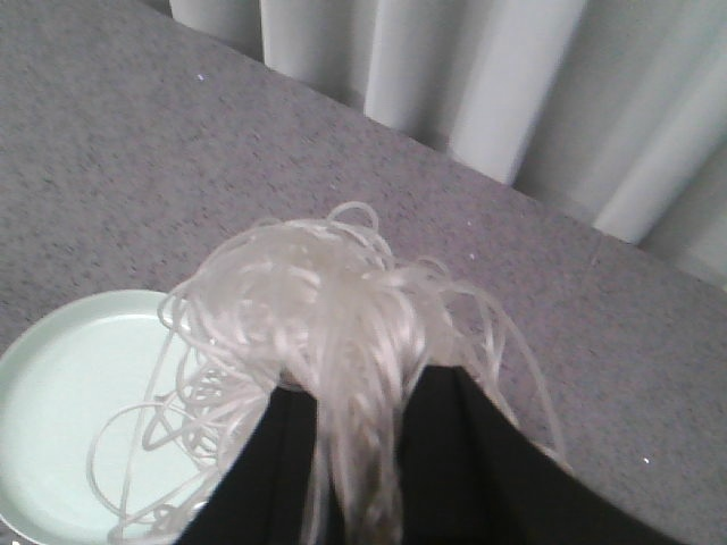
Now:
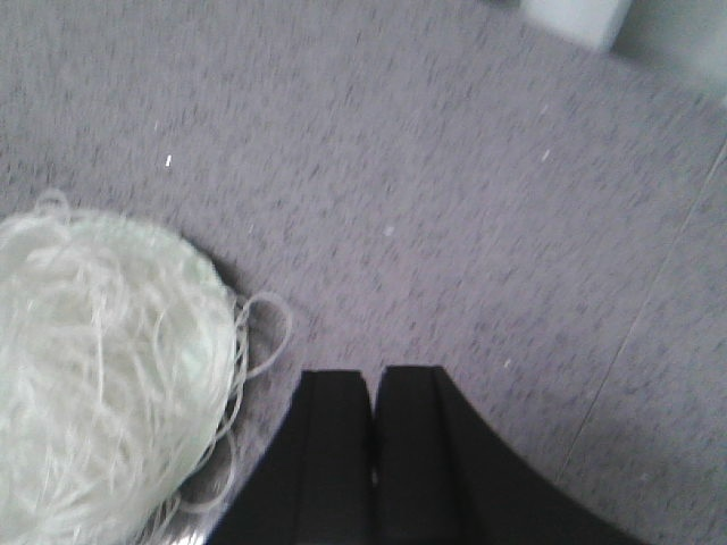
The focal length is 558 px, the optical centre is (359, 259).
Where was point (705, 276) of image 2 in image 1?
[584, 345]
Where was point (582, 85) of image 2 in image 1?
[494, 209]
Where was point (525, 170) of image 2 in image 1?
[457, 267]
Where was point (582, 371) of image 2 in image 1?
hidden
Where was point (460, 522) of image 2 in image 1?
on the gripper
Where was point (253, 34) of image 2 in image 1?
[253, 158]
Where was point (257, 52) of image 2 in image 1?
[256, 171]
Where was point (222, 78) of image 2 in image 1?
[228, 189]
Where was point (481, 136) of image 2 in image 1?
[425, 241]
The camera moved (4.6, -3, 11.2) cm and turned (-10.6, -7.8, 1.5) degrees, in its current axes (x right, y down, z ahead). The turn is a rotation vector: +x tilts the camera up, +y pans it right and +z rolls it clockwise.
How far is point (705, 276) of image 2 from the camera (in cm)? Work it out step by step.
In image 1: (584, 345)
Lens distortion: small
With the camera's turn undone = (584, 345) rotated by (10.6, 7.8, -1.5) degrees = (676, 236)
Parallax in y = 236 − 276 = -40 px
Pixels from centre = 236 − 259 = -23 px
Depth = (focal length × move down − pixels from centre × move ahead) ÷ parallax = (558 × (-3) − (-23) × 11.2) ÷ (-40) = (-1674 − (-257.6)) ÷ (-40) = -1416.4 ÷ (-40) = 35.4 cm
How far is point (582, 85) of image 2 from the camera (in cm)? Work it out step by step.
In image 1: (494, 209)
Lens distortion: small
With the camera's turn undone = (494, 209) rotated by (10.6, 7.8, -1.5) degrees = (582, 92)
Parallax in y = 92 − 85 = 7 px, too small to triangulate
Estimated depth ≈ 40.6 cm
